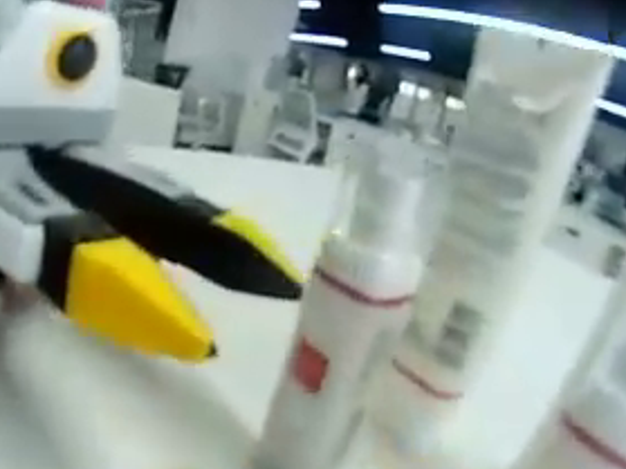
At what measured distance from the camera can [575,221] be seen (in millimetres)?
2032

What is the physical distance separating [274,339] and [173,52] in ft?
15.611

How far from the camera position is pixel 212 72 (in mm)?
4479

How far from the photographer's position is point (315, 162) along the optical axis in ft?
11.505

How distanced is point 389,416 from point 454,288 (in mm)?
66

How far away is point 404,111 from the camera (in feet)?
16.891

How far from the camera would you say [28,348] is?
19.4 centimetres

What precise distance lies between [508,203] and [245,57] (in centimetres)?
483.6

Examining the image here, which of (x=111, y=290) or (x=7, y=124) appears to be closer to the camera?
(x=111, y=290)

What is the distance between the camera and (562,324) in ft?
1.625

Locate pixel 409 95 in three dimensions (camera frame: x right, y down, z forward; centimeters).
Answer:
(109.8, -158.4, 511.8)

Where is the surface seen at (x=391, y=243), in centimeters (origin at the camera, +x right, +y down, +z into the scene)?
(2.3, 0.2, 13.6)

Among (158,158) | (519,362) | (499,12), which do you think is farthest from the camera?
(499,12)

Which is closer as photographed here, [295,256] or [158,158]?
[295,256]

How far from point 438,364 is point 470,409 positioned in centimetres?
11.9

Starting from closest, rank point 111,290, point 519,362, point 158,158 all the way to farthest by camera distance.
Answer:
point 111,290, point 519,362, point 158,158

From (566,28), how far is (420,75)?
5.829 feet

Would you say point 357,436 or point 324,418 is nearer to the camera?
point 324,418

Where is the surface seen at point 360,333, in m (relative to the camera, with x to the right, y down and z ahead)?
(0.014, 0.029, 0.136)

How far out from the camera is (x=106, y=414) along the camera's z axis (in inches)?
6.96

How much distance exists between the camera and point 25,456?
138 mm

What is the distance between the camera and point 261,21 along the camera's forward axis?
4654mm

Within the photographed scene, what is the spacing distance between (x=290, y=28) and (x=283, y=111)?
70.92 inches
